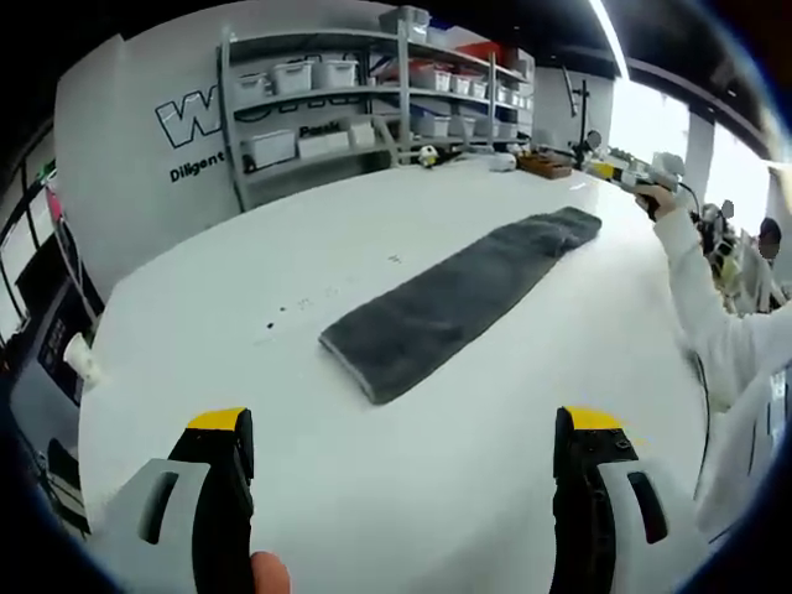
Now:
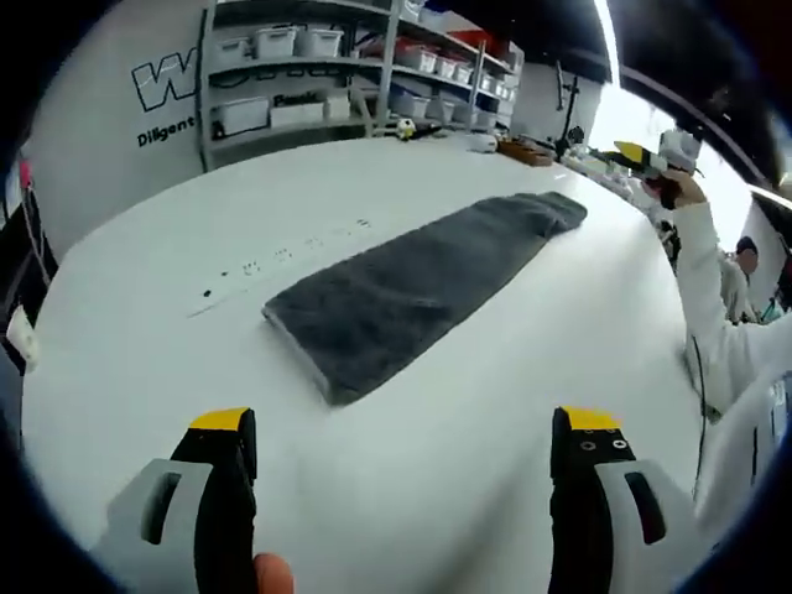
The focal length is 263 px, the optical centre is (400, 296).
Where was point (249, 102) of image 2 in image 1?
[275, 135]
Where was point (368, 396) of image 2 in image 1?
[400, 397]
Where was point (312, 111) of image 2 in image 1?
[338, 140]
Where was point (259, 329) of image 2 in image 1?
[317, 354]
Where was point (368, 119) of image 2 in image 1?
[392, 144]
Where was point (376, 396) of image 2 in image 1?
[406, 397]
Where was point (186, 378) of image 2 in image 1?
[258, 390]
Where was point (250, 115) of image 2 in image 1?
[278, 148]
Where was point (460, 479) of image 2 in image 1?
[466, 458]
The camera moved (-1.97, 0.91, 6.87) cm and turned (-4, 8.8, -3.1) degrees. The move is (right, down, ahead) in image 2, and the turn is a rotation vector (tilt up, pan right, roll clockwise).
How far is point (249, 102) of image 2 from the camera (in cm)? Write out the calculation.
Same point in image 1: (275, 135)
Lens distortion: too large to triangulate
Depth by eye ≈ 127.5 cm
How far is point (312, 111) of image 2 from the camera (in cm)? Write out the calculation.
Same point in image 1: (338, 140)
Lens distortion: too large to triangulate
Depth by eye ≈ 172.1 cm
